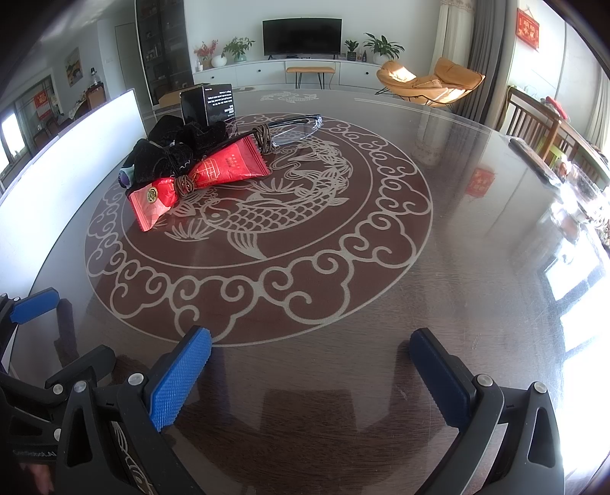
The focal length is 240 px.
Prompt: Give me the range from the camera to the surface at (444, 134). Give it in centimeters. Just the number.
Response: 28.8

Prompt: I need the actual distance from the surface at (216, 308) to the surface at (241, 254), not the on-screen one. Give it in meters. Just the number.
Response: 0.038

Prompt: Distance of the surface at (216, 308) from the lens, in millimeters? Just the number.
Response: 123

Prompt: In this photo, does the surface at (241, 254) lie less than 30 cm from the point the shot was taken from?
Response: yes

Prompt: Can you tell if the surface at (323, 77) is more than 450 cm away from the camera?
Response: no

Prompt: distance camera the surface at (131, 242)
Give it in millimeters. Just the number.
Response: 152

